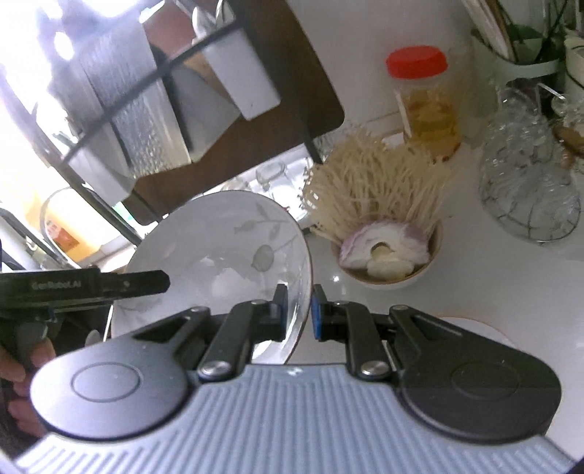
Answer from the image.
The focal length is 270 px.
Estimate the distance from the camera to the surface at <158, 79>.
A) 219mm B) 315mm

A) 219mm

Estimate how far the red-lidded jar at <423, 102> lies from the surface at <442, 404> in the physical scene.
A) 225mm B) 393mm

B) 393mm

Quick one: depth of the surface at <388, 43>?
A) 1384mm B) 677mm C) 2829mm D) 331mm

D) 331mm

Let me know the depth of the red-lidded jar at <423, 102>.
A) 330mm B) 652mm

A) 330mm

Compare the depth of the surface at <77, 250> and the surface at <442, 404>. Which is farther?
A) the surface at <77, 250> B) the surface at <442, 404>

A) the surface at <77, 250>

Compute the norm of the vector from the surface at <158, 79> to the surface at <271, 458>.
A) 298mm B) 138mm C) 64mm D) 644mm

A) 298mm

